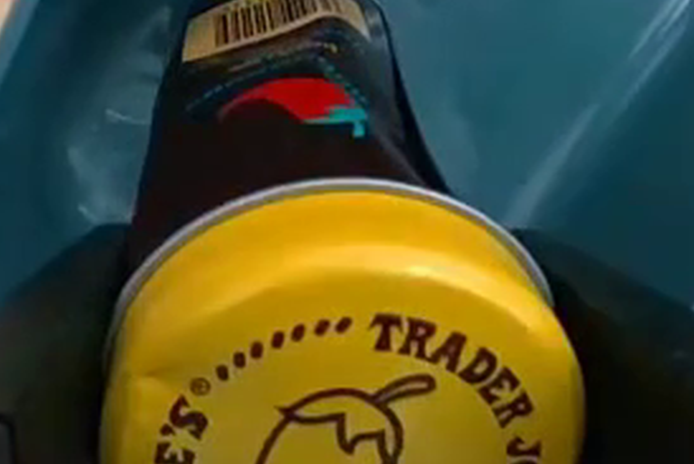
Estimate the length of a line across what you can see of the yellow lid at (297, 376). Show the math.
Actual size ≈ 4.3 cm
Edge pixels: (110, 376), (578, 376)
Size in the image = 578 - 110 = 468 px
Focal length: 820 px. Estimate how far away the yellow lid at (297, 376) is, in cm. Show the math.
Distance from the camera = focal length × actual size / size in the image = 820 × 4.3 / 468 = 7.5 cm
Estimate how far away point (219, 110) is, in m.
0.106
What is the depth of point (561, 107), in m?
0.196
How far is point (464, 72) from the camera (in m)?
0.192
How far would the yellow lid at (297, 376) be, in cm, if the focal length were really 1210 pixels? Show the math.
Distance from the camera = focal length × actual size / size in the image = 1210 × 4.3 / 468 = 11.1 cm
